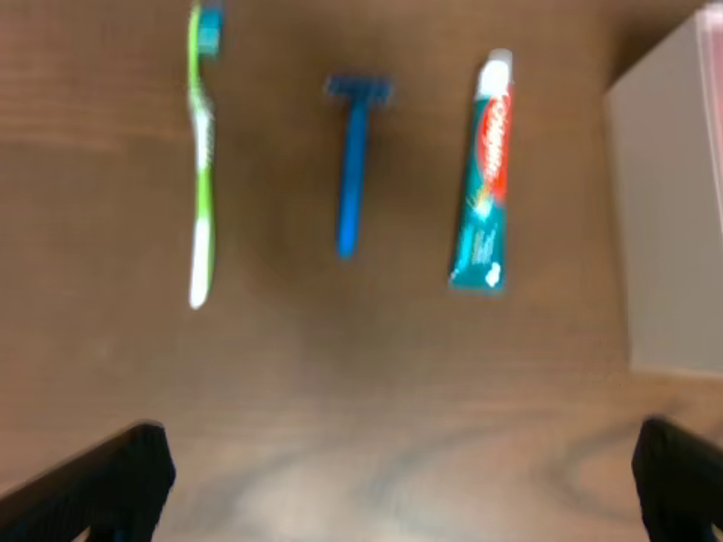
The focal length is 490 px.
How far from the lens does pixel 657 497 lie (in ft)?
0.273

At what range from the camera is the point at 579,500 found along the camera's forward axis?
0.967 ft

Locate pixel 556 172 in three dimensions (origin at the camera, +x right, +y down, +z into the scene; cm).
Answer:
(13.1, -6.6, 31.9)

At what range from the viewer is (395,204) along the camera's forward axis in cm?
31.0

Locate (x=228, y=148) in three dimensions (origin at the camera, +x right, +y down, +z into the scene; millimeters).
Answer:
(-82, -76, 308)

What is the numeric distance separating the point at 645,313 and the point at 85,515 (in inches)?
11.94

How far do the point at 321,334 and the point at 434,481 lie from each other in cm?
11.1

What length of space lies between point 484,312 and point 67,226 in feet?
0.841

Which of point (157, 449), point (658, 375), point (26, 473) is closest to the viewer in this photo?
point (157, 449)

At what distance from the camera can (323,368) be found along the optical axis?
29.5 centimetres

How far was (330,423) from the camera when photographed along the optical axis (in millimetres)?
292

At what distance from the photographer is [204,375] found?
0.955 feet

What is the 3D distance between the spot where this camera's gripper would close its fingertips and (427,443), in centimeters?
21.4

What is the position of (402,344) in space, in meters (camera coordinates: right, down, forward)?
(0.026, 0.045, 0.300)

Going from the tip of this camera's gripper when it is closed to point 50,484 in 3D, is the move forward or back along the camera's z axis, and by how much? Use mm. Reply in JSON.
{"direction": "back", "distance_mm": 25}

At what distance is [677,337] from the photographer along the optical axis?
258 millimetres

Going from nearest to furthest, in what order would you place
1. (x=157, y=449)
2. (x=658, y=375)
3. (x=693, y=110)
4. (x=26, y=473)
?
(x=157, y=449)
(x=693, y=110)
(x=26, y=473)
(x=658, y=375)

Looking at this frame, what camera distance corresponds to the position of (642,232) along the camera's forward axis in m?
0.286

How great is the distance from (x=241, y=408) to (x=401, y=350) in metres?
0.100

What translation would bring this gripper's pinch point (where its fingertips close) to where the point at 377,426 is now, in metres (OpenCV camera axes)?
(0.005, 0.060, 0.198)

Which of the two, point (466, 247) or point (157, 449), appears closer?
point (157, 449)

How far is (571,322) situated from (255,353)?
0.654 feet

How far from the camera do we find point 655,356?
27.9 cm

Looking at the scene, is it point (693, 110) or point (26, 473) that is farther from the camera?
point (26, 473)

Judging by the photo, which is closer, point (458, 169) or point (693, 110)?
point (693, 110)

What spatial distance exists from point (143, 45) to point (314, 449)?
0.270 meters

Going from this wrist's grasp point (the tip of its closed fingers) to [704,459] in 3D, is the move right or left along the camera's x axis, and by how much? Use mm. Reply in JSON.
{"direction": "right", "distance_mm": 48}
